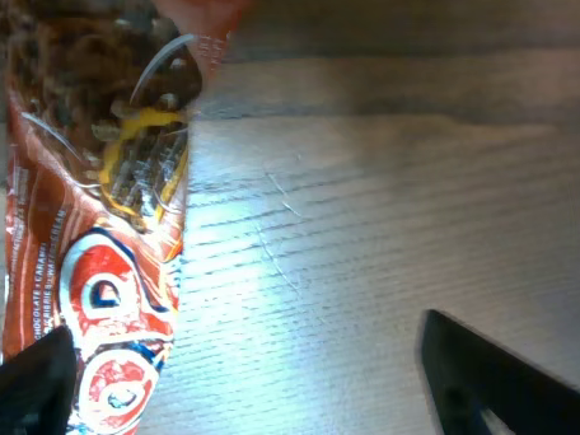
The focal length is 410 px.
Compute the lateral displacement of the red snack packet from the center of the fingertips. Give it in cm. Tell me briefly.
Should be 2.1 cm to the left.

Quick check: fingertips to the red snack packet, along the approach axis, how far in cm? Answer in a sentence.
It's 0.6 cm.

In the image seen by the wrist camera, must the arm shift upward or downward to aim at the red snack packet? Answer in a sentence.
It's up.

